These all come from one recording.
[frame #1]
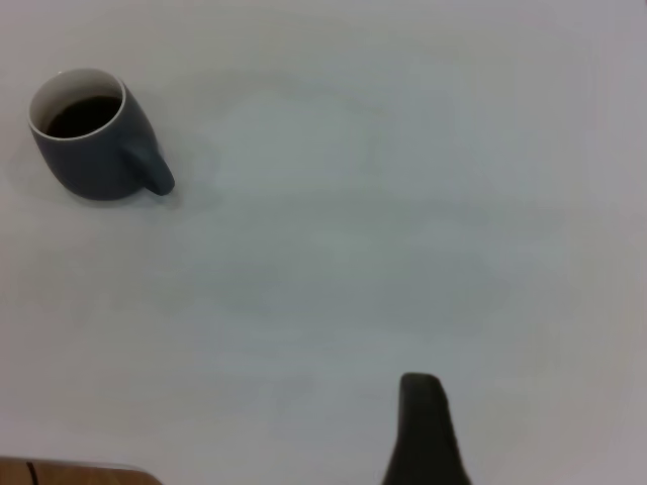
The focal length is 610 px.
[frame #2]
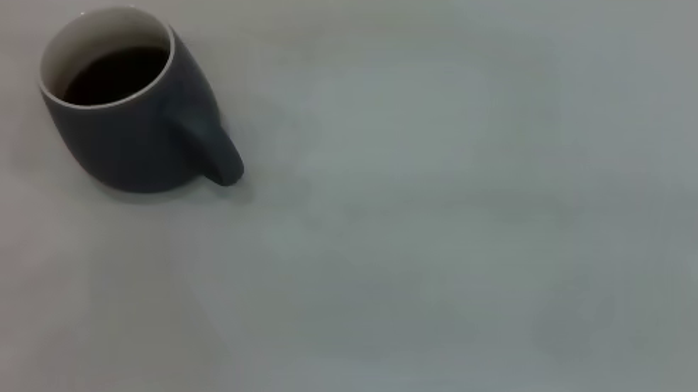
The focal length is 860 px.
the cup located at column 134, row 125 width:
8.9 centimetres
